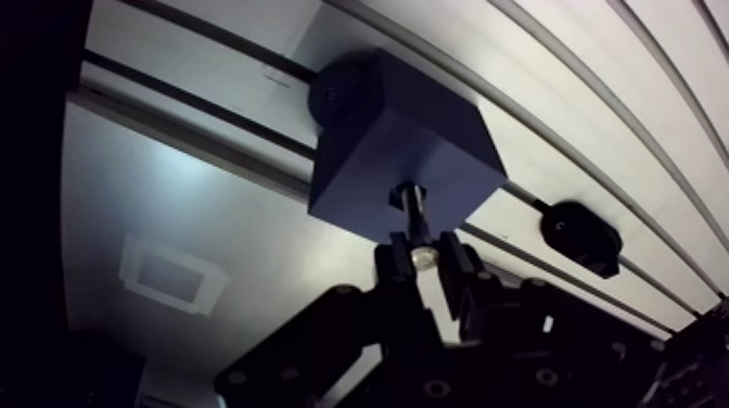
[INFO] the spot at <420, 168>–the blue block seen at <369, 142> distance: 2.8 cm
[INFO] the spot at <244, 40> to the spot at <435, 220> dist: 15.0 cm
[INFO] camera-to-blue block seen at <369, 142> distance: 18.4 cm
